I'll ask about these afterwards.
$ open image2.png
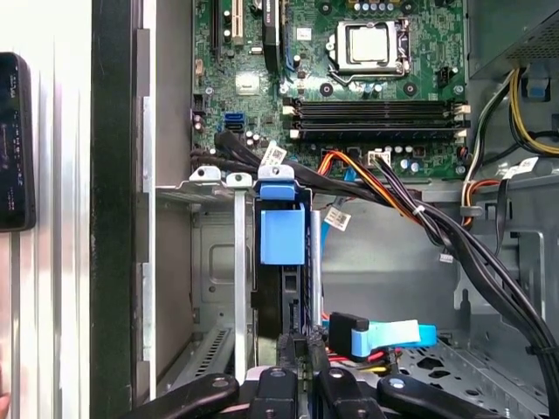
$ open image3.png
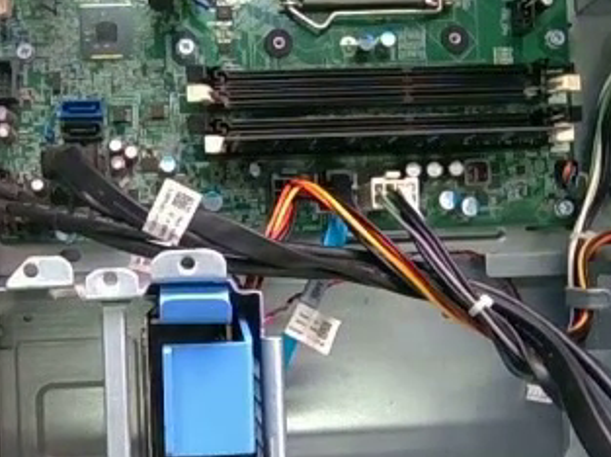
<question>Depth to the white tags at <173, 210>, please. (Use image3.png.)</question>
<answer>approximately 246 millimeters</answer>
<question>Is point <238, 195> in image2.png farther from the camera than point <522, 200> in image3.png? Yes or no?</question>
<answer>no</answer>
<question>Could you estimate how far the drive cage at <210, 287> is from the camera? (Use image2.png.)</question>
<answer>approximately 318 millimeters</answer>
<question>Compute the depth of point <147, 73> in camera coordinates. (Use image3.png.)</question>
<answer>approximately 317 millimeters</answer>
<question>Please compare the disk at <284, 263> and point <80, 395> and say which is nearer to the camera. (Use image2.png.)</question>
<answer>the disk at <284, 263></answer>
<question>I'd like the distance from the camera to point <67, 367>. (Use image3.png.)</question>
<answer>approximately 317 millimeters</answer>
